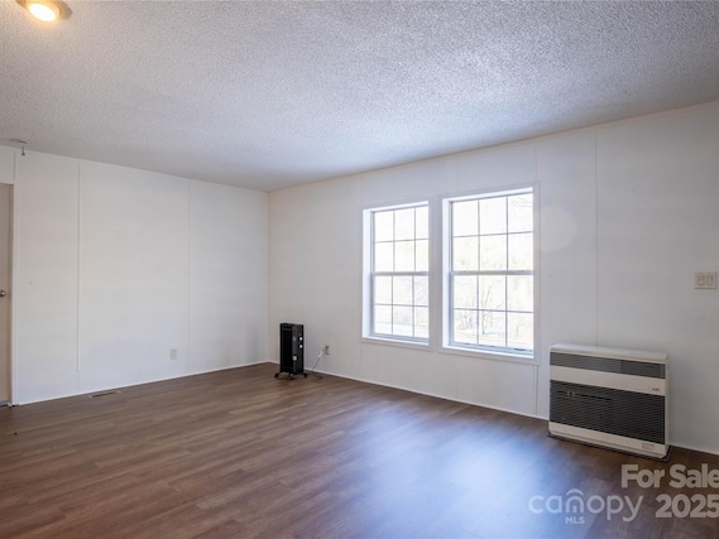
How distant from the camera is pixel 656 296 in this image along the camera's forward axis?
3.46 metres

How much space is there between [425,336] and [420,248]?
103cm

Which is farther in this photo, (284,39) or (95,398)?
(95,398)

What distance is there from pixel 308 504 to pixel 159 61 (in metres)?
2.77

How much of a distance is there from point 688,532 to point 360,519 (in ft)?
5.54

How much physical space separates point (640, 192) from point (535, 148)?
0.97 m

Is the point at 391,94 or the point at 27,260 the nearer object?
the point at 391,94

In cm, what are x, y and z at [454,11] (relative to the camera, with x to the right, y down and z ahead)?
(47, -127, 214)

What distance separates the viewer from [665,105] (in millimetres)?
3331

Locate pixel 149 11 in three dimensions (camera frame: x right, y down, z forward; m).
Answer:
(-1.04, -1.28, 2.10)

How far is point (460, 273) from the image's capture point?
464 cm

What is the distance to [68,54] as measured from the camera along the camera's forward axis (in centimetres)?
249

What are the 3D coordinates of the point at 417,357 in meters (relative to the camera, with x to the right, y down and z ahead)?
(0.66, 1.00, 4.91)

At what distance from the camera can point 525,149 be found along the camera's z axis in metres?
4.16

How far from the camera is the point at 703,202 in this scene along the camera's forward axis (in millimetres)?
3297

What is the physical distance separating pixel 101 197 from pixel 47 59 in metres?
2.64

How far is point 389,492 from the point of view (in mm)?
2606

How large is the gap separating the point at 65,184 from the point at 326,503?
4380mm

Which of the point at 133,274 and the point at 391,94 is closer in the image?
the point at 391,94

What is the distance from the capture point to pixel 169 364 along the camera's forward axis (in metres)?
5.47

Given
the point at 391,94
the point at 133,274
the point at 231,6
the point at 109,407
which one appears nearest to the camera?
the point at 231,6

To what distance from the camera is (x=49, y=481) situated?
105 inches

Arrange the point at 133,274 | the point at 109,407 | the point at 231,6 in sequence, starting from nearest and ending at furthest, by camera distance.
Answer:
1. the point at 231,6
2. the point at 109,407
3. the point at 133,274
